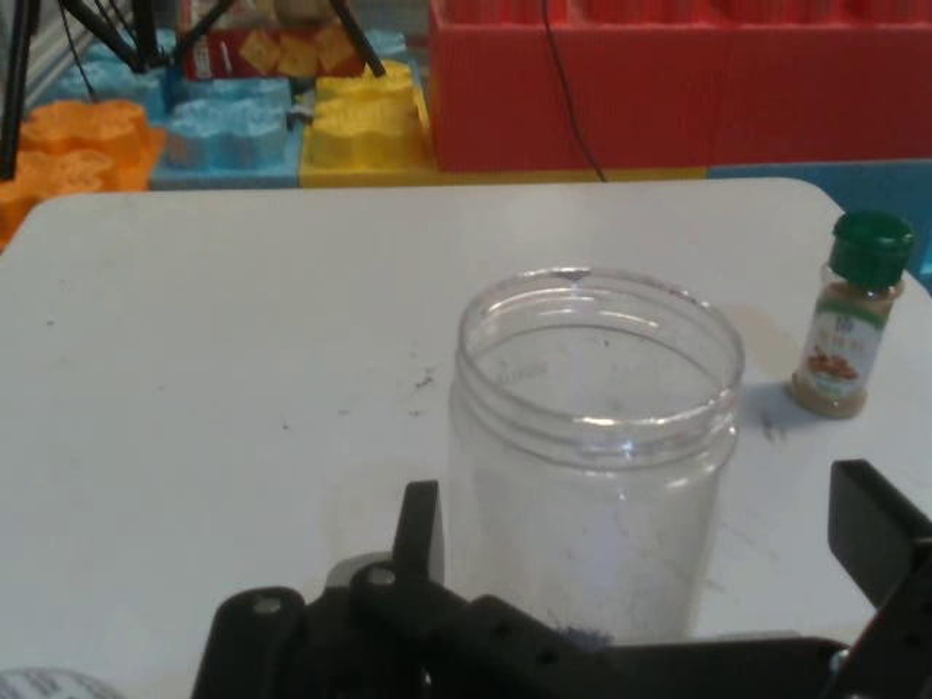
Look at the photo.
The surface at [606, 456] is 17 centimeters above the tabletop.
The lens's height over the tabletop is 28 centimeters.
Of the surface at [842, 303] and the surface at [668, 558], the surface at [842, 303] is lower.
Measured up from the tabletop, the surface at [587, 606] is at 13 centimeters.
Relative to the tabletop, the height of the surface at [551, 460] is 16 centimeters.
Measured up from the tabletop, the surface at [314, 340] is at 0 centimeters.
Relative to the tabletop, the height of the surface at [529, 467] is 16 centimeters.
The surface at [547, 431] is 17 centimeters above the tabletop.
